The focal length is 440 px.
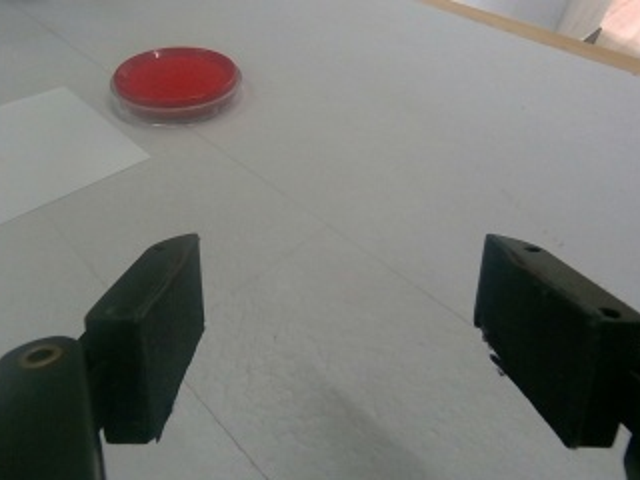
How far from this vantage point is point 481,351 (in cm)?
16.2

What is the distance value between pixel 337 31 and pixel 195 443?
13.32 inches

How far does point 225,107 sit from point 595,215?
0.21 m

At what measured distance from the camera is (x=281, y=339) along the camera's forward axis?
15.9cm

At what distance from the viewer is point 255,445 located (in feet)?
0.44

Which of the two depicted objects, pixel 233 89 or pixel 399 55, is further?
pixel 399 55

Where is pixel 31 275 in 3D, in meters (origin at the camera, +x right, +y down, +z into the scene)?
(-0.117, 0.014, 0.170)

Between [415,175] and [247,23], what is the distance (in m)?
0.23

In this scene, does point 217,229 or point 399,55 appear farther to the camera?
point 399,55

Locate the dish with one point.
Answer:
(175, 81)

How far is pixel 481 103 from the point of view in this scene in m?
0.29

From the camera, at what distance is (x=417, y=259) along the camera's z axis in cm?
19.2

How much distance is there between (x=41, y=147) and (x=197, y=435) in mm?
186

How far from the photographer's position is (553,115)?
0.29 m

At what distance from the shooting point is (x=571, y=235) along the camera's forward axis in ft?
0.69

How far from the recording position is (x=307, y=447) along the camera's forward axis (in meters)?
0.13

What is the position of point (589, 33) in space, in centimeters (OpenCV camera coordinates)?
(113.7, -87.7, 187.7)

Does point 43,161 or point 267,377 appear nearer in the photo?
point 267,377
